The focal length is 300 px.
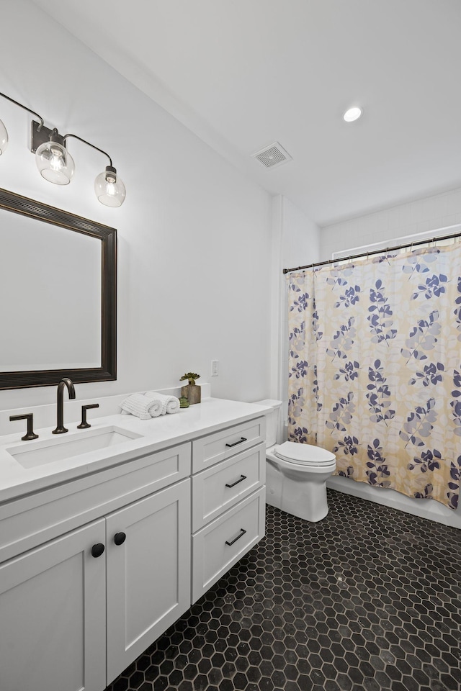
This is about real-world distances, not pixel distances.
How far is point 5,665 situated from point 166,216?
1918 mm

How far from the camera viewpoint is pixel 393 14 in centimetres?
133

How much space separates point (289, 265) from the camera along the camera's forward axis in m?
2.90

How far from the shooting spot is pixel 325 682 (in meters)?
1.08

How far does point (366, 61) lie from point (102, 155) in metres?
1.42

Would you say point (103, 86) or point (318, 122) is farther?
point (318, 122)

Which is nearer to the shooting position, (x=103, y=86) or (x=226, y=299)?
(x=103, y=86)

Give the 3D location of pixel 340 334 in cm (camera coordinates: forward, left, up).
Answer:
(251, -91, 9)

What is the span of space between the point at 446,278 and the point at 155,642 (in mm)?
2572

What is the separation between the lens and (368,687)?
1060 mm

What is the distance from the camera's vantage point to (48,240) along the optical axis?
1313 mm

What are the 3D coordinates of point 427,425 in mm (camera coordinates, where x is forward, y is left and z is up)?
(2127, -1393, -563)

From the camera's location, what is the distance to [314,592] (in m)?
1.47

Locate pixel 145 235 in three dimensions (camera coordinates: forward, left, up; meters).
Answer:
(1.71, 0.48, 0.62)

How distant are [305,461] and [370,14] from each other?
7.71 feet

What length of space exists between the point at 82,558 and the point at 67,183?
1385 mm

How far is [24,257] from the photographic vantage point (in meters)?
1.24

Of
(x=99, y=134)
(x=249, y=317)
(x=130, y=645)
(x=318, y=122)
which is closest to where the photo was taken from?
(x=130, y=645)

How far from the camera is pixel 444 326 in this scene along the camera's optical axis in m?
2.06

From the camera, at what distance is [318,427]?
8.45ft

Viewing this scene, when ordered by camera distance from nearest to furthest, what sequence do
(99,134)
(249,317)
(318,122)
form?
(99,134), (318,122), (249,317)

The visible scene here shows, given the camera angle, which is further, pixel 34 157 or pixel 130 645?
pixel 34 157

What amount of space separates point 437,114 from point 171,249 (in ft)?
6.02
